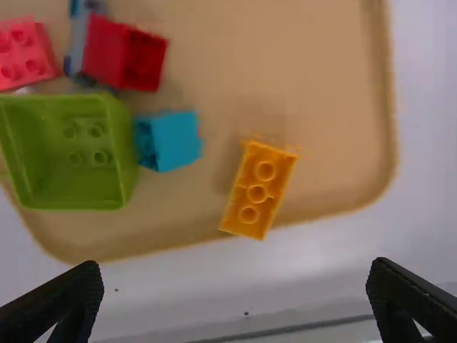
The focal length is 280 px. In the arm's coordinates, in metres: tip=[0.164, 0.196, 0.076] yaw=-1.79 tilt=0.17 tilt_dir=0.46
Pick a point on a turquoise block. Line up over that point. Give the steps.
Turquoise block: at (171, 141)
Going straight down, the gripper lands at: (250, 184)
Error right in the picture ~ -0.047 m
Error up in the picture ~ 0.028 m
Picture right, in the arm's axes = (cos(yaw), sin(yaw)) = (cos(-1.79), sin(-1.79)) = (-0.217, -0.976)
Picture up, in the arm's axes = (-sin(yaw), cos(yaw)) = (0.976, -0.217)
Move = error right * picture right + error up * picture up = -0.047 * (-0.217, -0.976) + 0.028 * (0.976, -0.217) = (0.038, 0.040) m
New position = tip + move = (0.164, 0.196) + (0.038, 0.040) = (0.202, 0.236) m
Distance to move = sqrt(0.038**2 + 0.040**2) = 0.055 m
Already lined up (within 0.02 m)? 0.055 >= 0.02, so no
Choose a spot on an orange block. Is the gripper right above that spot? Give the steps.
Orange block: at (259, 188)
Going straight down, the gripper lands at: (250, 184)
Error right in the picture ~ 0.006 m
Error up in the picture ~ -0.003 m
Picture right, in the arm's axes = (cos(yaw), sin(yaw)) = (cos(-1.79), sin(-1.79)) = (-0.217, -0.976)
Picture up, in the arm's axes = (-sin(yaw), cos(yaw)) = (0.976, -0.217)
Move = error right * picture right + error up * picture up = 0.006 * (-0.217, -0.976) + (-0.003) * (0.976, -0.217) = (-0.004, -0.005) m
New position = tip + move = (0.164, 0.196) + (-0.004, -0.005) = (0.160, 0.191) m
Distance to move = sqrt((-0.004)**2 + (-0.005)**2) = 0.006 m
Lined up (within 0.02 m)? 0.006 < 0.02, so yes
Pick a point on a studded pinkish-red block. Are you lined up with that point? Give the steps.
Studded pinkish-red block: at (26, 56)
Going straight down, the gripper lands at: (250, 184)
Error right in the picture ~ -0.132 m
Error up in the picture ~ 0.078 m
Picture right, in the arm's axes = (cos(yaw), sin(yaw)) = (cos(-1.79), sin(-1.79)) = (-0.217, -0.976)
Picture up, in the arm's axes = (-sin(yaw), cos(yaw)) = (0.976, -0.217)
Move = error right * picture right + error up * picture up = -0.132 * (-0.217, -0.976) + 0.078 * (0.976, -0.217) = (0.105, 0.112) m
New position = tip + move = (0.164, 0.196) + (0.105, 0.112) = (0.269, 0.308) m
Distance to move = sqrt(0.105**2 + 0.112**2) = 0.154 m
Lined up (within 0.02 m)? 0.154 >= 0.02, so no
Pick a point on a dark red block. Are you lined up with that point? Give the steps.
Dark red block: at (123, 56)
Going straight down, the gripper lands at: (250, 184)
Error right in the picture ~ -0.066 m
Error up in the picture ~ 0.075 m
Picture right, in the arm's axes = (cos(yaw), sin(yaw)) = (cos(-1.79), sin(-1.79)) = (-0.217, -0.976)
Picture up, in the arm's axes = (-sin(yaw), cos(yaw)) = (0.976, -0.217)
Move = error right * picture right + error up * picture up = -0.066 * (-0.217, -0.976) + 0.075 * (0.976, -0.217) = (0.088, 0.048) m
New position = tip + move = (0.164, 0.196) + (0.088, 0.048) = (0.252, 0.244) m
Distance to move = sqrt(0.088**2 + 0.048**2) = 0.100 m
Lined up (within 0.02 m)? 0.100 >= 0.02, so no
